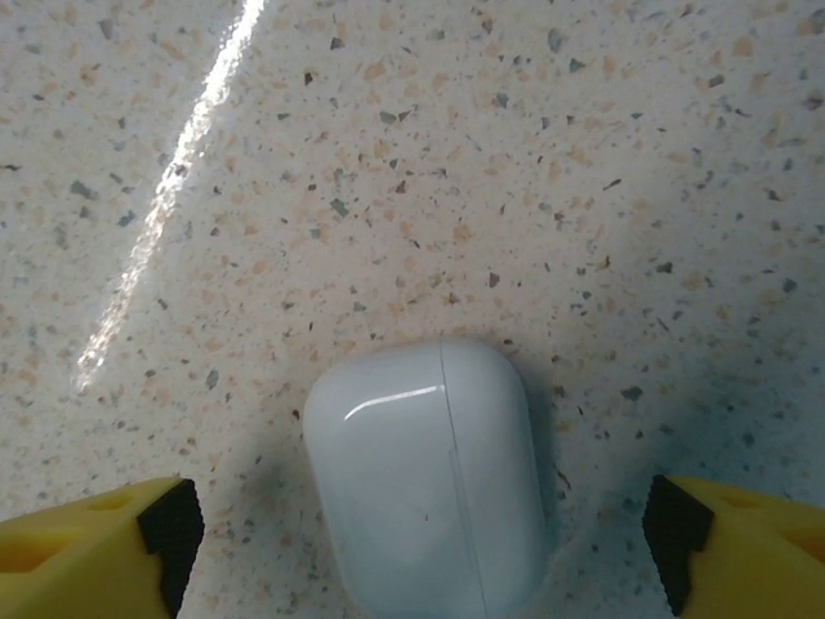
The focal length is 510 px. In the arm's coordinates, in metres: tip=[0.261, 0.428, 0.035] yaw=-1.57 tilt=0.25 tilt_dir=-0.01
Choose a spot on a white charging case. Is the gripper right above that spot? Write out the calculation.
White charging case: pixel (419, 479)
Spot straight below the gripper: (421, 498)
Error right in the image ≈ 0.000 m
Error up in the image ≈ 0.004 m
Image right, in the arm's axes = (cos(yaw), sin(yaw)) = (cos(-1.57), sin(-1.57)) = (0.001, -1.000)
Image up, in the arm's axes = (-sin(yaw), cos(yaw)) = (1.000, 0.001)
Move = error right * image right + error up * image up = 0.000 * (0.001, -1.000) + 0.004 * (1.000, 0.001) = (0.004, 0.000) m
Target = tip + move = (0.261, 0.428) + (0.004, 0.000) = (0.265, 0.428) m
Distance to move = sqrt(0.004^2 + 0.000^2) = 0.004 m
Lined up (within 0.02 m)? 0.004 < 0.02, so yes
